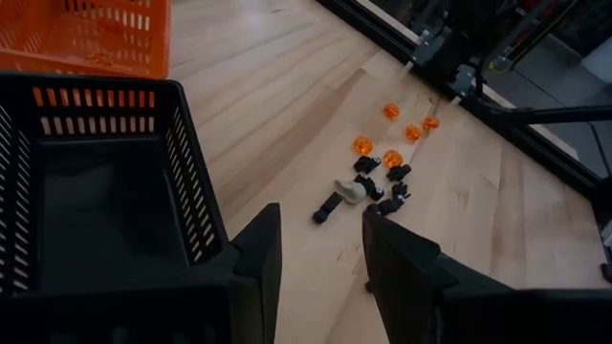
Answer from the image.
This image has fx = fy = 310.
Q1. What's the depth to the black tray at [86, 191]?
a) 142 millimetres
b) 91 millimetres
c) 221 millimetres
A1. c)

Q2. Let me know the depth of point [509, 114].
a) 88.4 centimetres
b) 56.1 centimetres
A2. b)

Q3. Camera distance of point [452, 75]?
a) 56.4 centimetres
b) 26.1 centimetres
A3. a)

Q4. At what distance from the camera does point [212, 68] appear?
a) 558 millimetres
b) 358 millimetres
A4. b)

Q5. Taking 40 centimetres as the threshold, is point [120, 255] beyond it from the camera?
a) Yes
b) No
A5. b)

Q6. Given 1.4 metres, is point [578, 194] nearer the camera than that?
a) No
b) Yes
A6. b)

